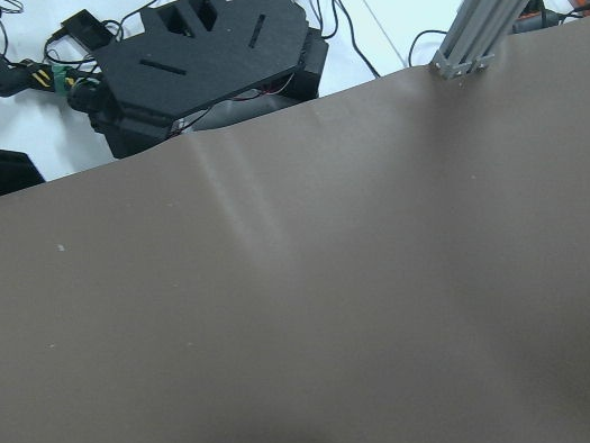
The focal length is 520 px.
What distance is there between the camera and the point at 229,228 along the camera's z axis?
529 mm

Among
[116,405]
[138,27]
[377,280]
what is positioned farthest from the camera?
[138,27]

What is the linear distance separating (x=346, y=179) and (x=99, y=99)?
0.966ft

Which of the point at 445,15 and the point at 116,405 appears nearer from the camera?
the point at 116,405

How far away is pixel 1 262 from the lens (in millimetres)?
488

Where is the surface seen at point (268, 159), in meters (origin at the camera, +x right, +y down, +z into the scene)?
(-0.029, -0.068, 0.565)

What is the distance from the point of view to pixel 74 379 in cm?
45.7

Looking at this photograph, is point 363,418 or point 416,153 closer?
point 363,418

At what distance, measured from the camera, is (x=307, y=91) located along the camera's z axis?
2.239 ft

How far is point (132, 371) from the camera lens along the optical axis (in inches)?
18.33

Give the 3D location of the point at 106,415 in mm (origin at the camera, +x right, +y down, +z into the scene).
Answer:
(-165, 169, 449)

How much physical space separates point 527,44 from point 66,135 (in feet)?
1.965

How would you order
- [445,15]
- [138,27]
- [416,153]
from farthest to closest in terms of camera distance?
[445,15], [138,27], [416,153]

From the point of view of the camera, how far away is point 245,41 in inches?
23.58

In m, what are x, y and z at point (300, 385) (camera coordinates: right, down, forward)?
(0.005, 0.150, 0.480)

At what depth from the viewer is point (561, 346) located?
0.524 meters

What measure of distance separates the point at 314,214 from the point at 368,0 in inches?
17.37

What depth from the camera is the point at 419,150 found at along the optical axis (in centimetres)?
59.2

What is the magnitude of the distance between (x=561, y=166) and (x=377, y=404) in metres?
0.345

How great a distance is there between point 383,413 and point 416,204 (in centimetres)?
21.7

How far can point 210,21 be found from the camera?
624 mm

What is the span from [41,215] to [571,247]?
1.803 ft

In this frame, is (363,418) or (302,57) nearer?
(363,418)
